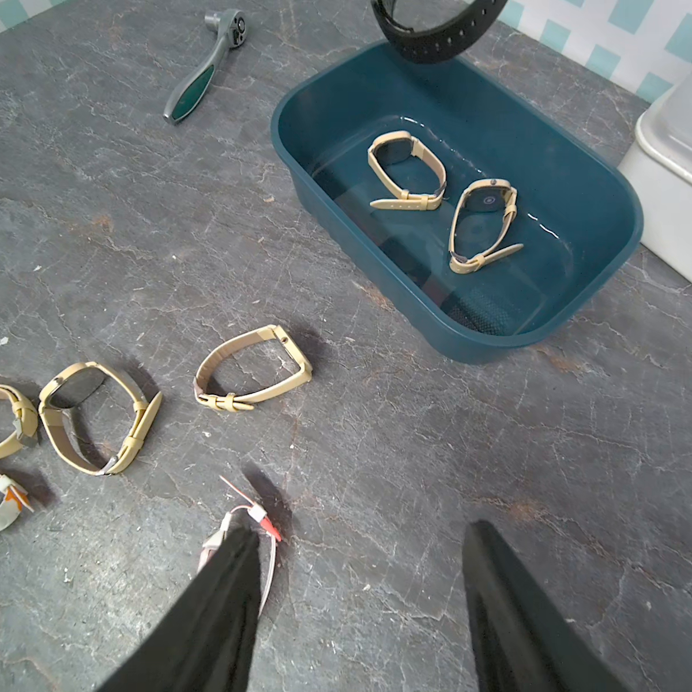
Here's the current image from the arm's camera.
fingertips to the black watch near column 426, row 46 under 31cm?
Yes.
Right or left: which way to slide the gripper toward the beige square-faced watch near column 72, row 385?
Left.
Estimate how much forward motion is left before the fingertips come level with the dark teal storage box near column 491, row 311. Answer in cm. Round it.
About 21cm.
how far left or right do the fingers have to go to be in line with the dark teal storage box
Answer in cm. Round it.
Right: 10cm.
Along the gripper's pointing direction, would the beige square-faced watch near column 72, row 385 lie beyond a 30cm advance?
No.
